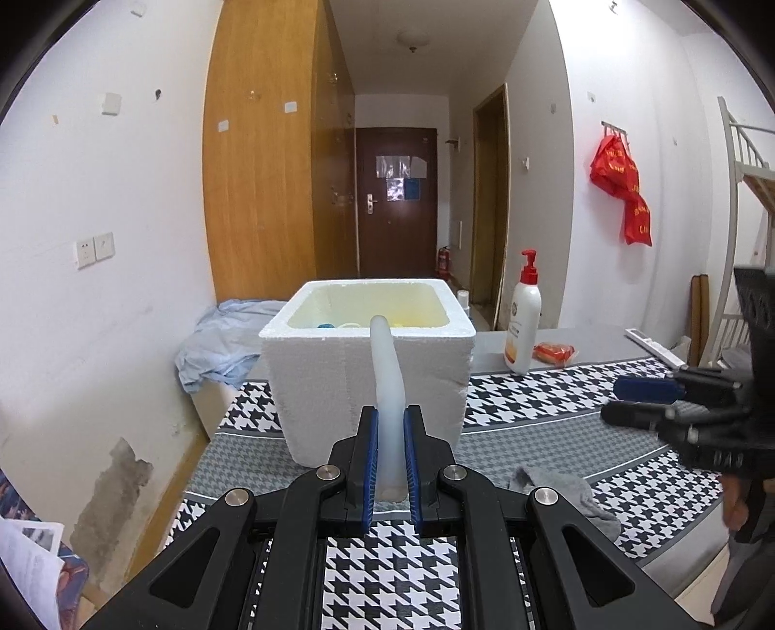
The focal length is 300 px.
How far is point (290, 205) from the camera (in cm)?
125.5
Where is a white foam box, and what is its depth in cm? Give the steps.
Pixel: (339, 387)
Edges: (268, 380), (472, 352)
Size in the image = sqrt((472 - 268)^2 + (380 - 352)^2) = 206 px
Physical size: about 17.4 cm
Distance = focal length * physical size / size in the image = 300 * 17.4 / 206 = 25.3 cm
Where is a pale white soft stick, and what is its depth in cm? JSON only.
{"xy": [384, 364], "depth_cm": 14.6}
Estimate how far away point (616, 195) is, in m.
1.08
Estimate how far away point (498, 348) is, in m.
0.54
